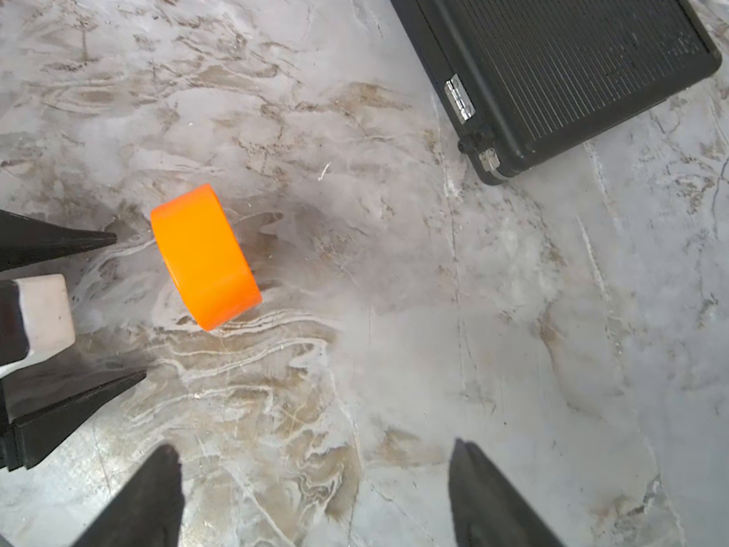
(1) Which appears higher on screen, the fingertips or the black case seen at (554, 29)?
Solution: The black case seen at (554, 29)
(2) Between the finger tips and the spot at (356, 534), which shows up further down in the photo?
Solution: The spot at (356, 534)
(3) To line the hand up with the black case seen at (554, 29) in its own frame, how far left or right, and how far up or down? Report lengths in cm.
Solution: Right by 17.6 cm / up by 5.7 cm
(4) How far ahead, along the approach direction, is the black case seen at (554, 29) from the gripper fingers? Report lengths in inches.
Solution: 11.8 in
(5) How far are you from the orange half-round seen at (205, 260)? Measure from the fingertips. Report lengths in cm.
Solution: 12.3 cm
